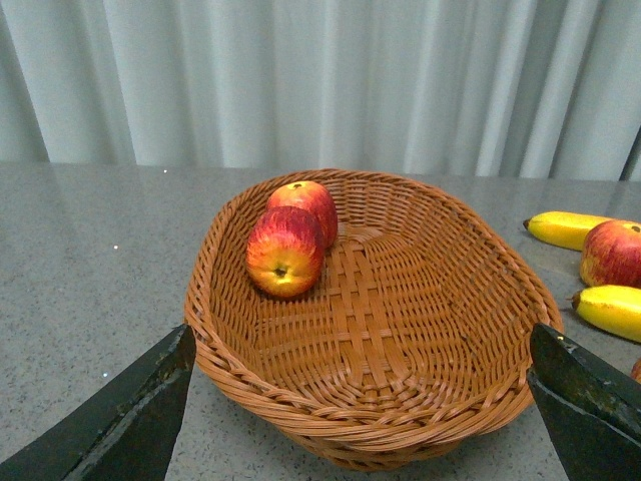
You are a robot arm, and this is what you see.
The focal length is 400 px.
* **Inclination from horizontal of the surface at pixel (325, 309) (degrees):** 1°
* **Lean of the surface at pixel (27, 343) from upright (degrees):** 90°
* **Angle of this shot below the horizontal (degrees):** 28°
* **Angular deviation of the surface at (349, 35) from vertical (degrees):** 3°
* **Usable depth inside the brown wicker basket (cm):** 5.6 cm
